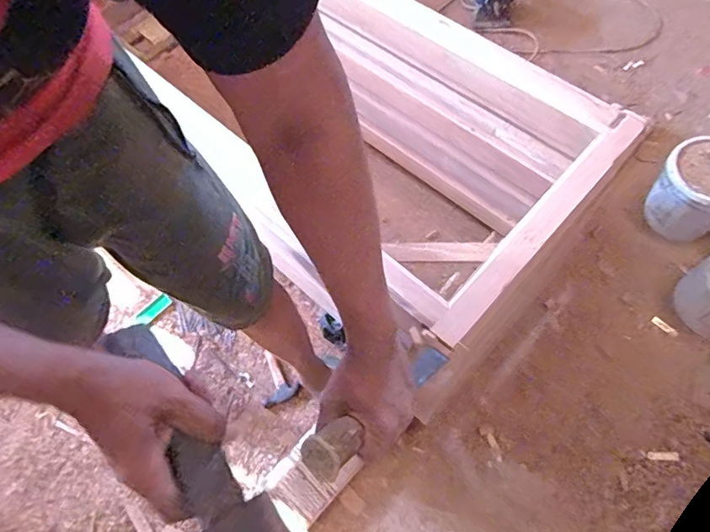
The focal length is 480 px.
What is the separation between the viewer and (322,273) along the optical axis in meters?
0.411

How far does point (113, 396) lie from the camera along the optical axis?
0.342 metres

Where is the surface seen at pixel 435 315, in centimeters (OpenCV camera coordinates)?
(10.7, 6.6, 62.9)

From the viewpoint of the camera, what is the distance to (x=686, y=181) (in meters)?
1.094

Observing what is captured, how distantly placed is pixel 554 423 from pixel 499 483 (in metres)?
0.191

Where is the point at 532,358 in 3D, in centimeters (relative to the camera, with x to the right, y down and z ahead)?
(43.5, 22.6, 113.7)

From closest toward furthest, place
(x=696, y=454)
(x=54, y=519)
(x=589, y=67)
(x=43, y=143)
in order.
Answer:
(x=43, y=143) → (x=696, y=454) → (x=54, y=519) → (x=589, y=67)

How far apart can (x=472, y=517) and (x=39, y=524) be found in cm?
94.4

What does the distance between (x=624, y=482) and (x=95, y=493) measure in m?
1.165

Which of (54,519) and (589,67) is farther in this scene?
(589,67)

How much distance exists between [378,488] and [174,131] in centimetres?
83.6

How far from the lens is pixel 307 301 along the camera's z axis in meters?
1.245

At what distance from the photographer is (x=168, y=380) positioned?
1.214 ft

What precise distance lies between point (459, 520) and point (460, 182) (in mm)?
767

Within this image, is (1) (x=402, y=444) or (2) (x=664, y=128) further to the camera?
(2) (x=664, y=128)

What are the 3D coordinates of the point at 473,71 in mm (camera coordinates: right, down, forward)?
(219, -358, 863)

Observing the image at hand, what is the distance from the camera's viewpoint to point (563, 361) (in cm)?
112.5

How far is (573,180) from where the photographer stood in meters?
0.738

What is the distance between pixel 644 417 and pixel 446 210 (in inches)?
27.82

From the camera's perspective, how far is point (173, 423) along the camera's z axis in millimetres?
357

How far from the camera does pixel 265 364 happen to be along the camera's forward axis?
3.888 feet

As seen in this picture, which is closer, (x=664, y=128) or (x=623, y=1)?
(x=664, y=128)

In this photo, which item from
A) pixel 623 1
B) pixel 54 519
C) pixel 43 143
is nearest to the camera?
pixel 43 143
